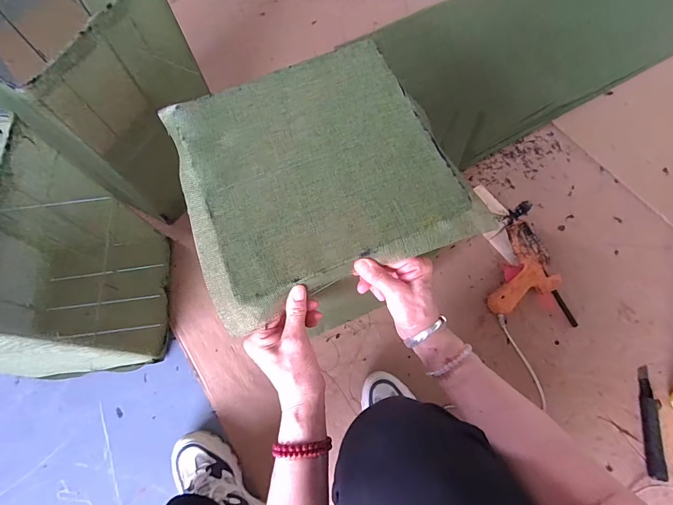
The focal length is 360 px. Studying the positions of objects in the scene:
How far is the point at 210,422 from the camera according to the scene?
2.285ft

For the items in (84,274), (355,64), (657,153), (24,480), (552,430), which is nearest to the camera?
(552,430)

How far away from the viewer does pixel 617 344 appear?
0.729 m

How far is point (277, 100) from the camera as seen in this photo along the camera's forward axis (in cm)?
44.9

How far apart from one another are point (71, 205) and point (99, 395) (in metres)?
0.410

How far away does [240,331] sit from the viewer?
367mm

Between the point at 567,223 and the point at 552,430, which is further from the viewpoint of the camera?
the point at 567,223

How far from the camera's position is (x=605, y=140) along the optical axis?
893mm

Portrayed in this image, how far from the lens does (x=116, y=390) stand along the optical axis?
72.5 centimetres

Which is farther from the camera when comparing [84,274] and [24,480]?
[24,480]

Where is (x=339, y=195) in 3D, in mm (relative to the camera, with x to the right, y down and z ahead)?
(3, -63, 405)

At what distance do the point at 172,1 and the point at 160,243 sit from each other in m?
0.810

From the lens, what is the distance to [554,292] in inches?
29.73

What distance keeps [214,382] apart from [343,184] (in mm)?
531

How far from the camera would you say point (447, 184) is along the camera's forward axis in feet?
1.320

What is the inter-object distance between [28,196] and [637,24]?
5.030 feet

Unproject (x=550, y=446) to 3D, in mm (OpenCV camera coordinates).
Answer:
(198, 179, 334)

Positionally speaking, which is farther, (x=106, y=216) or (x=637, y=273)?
(x=637, y=273)

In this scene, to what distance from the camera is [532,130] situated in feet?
3.067

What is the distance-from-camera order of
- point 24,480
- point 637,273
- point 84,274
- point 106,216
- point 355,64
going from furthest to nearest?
point 637,273
point 24,480
point 106,216
point 84,274
point 355,64

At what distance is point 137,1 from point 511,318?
85.6 cm

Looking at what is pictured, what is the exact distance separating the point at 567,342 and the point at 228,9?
1.251 meters

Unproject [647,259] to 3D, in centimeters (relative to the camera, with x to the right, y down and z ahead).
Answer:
(67.2, 1.5, 78.4)
